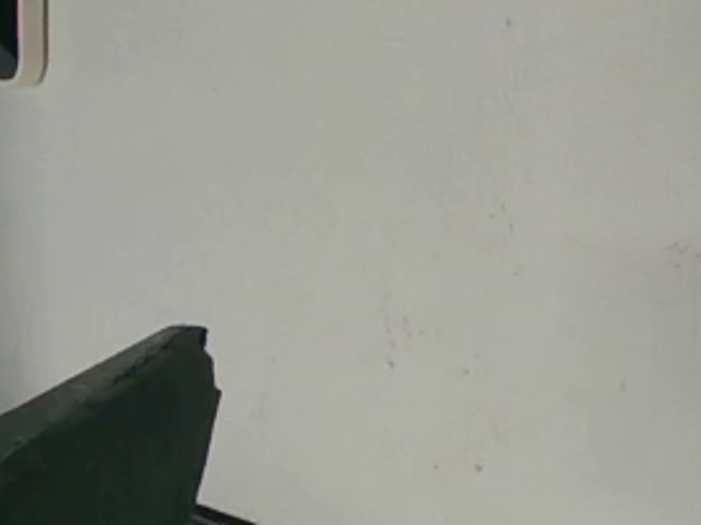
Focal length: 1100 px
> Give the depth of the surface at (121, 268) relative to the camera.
50.4 cm.
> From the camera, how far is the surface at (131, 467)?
12.5 cm.
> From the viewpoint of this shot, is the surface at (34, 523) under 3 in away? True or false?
False.
